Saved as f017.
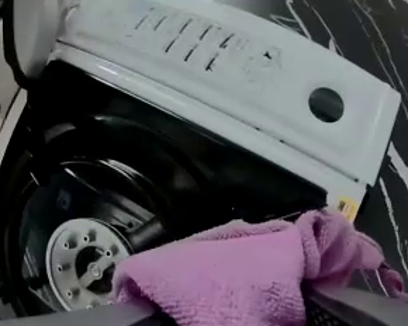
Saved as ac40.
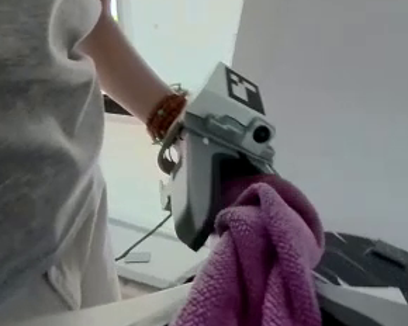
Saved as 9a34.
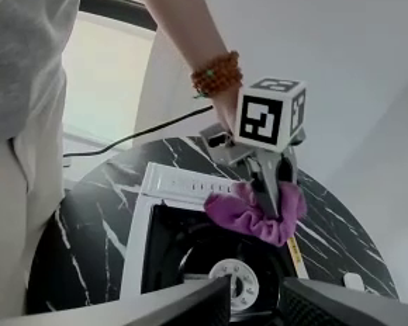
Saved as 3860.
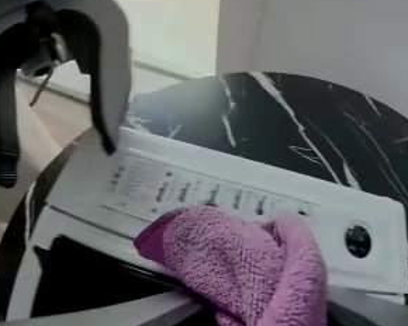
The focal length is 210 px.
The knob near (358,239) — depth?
11.1 centimetres

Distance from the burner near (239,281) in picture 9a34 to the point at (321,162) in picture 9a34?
98.6 centimetres

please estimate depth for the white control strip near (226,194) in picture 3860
13.2 centimetres

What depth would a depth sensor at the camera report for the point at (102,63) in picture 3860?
12.2 centimetres

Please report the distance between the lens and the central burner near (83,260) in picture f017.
12.6 centimetres

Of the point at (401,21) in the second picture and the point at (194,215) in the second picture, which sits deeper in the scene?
the point at (401,21) in the second picture

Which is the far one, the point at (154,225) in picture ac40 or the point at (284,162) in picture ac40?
the point at (154,225) in picture ac40

